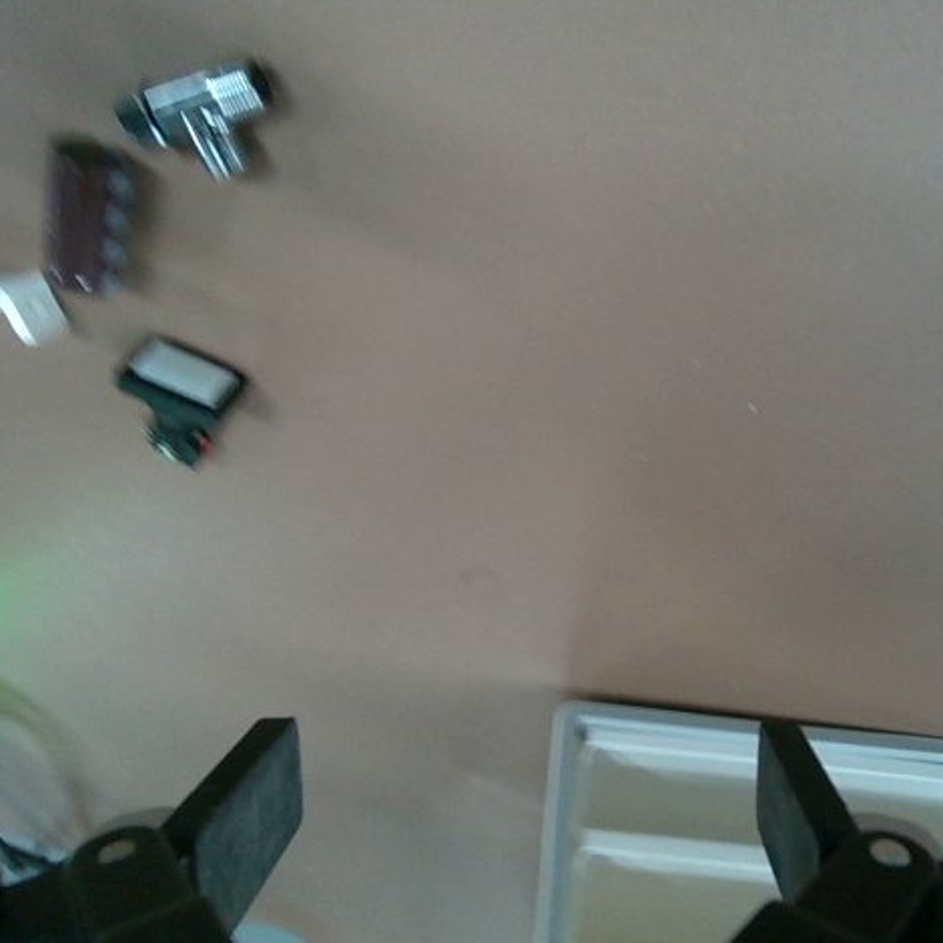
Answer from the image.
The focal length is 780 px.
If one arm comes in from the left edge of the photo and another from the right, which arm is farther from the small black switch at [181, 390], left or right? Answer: right
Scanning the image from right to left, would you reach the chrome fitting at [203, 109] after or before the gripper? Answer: after
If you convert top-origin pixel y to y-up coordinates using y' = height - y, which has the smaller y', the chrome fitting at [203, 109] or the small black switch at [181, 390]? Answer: the small black switch
